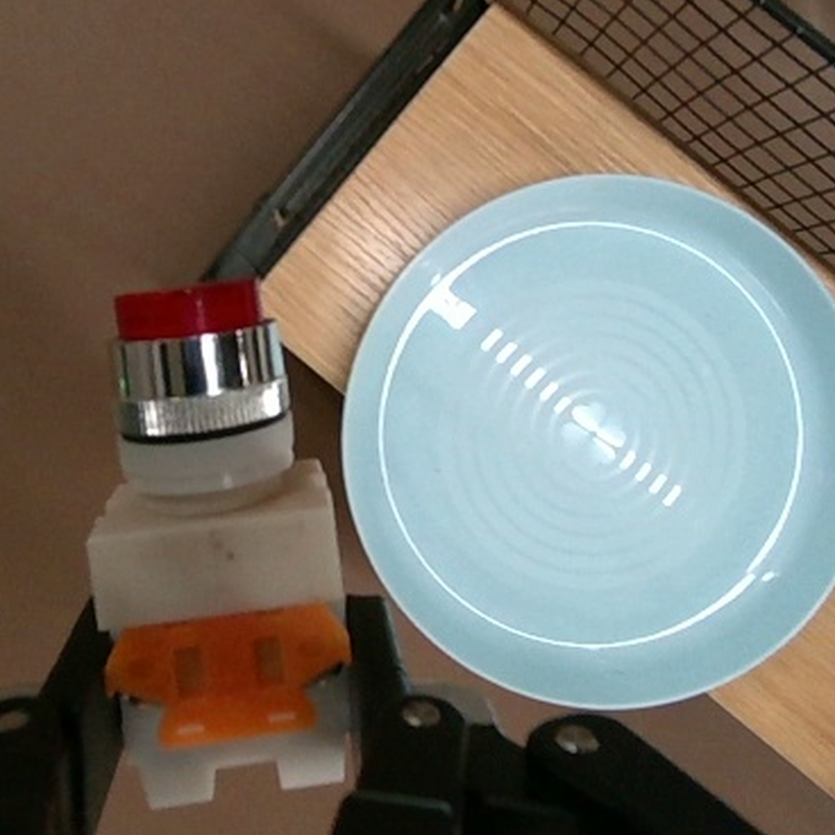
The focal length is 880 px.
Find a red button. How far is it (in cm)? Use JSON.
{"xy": [209, 307], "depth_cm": 13.1}
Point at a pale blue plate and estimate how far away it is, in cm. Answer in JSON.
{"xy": [609, 414], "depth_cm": 31.7}
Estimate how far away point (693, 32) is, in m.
0.474
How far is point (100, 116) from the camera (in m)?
0.484
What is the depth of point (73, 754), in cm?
12.2
